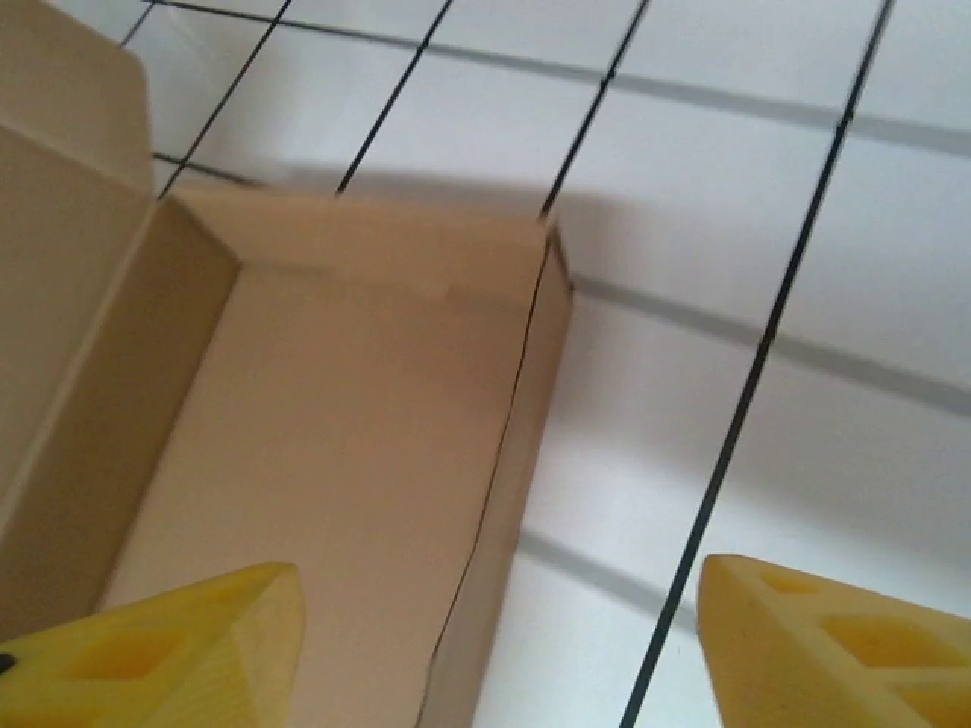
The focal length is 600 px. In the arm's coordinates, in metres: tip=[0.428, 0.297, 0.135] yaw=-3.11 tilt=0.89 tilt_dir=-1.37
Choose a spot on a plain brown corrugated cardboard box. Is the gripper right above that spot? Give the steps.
Plain brown corrugated cardboard box: at (254, 375)
Going straight down, the gripper lands at: (573, 609)
Gap right in the image ≈ -0.132 m
Gap up in the image ≈ 0.098 m
Image right, in the arm's axes = (cos(yaw), sin(yaw)) = (cos(-3.11), sin(-3.11)) = (-1.000, -0.032)
Image up, in the arm's axes = (-sin(yaw), cos(yaw)) = (0.032, -1.000)
Move = gap right · image right + gap up · image up = -0.132 · (-1.000, -0.032) + 0.098 · (0.032, -1.000) = (0.135, -0.094) m
Target = tip + move = (0.428, 0.297) + (0.135, -0.094) = (0.563, 0.203) m
Distance to move = √(0.135² + (-0.094)²) = 0.165 m
Lined up (within 0.02 m)? 0.165 ≥ 0.02, so no
